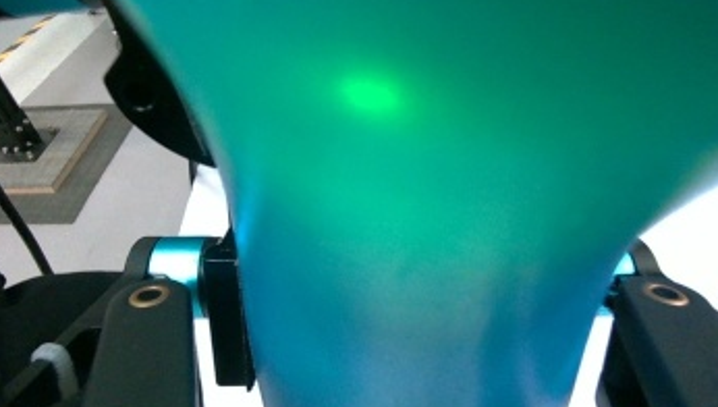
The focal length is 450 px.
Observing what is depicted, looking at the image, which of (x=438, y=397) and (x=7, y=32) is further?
(x=7, y=32)

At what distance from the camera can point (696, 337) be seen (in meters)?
0.07

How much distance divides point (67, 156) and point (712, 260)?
1.63 meters

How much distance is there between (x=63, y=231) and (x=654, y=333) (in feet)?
4.60

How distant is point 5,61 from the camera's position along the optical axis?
6.347 feet

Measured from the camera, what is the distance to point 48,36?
215.7 centimetres

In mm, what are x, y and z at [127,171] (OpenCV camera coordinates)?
(-722, -100, 1357)

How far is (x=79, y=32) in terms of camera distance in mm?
2204

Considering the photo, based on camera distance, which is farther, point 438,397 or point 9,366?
point 9,366

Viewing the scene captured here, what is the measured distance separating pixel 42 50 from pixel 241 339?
8.444 feet

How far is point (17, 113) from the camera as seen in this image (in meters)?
1.41

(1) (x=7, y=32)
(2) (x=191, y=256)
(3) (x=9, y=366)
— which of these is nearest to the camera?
(2) (x=191, y=256)

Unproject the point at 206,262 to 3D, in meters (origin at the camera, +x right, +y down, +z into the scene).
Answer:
(-0.028, 0.011, 0.082)

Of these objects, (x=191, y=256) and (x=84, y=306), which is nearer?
(x=191, y=256)

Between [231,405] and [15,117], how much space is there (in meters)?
1.63

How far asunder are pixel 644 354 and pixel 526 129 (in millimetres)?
40

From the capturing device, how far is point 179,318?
0.06 metres

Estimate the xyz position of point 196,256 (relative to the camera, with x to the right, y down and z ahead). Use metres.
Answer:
(-0.031, 0.010, 0.084)

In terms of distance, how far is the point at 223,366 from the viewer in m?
0.09

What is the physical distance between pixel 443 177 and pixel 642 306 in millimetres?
44

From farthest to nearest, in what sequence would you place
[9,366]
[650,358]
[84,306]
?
[84,306], [9,366], [650,358]

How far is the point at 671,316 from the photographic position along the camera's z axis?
6.9cm

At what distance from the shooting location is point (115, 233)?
116.2 cm
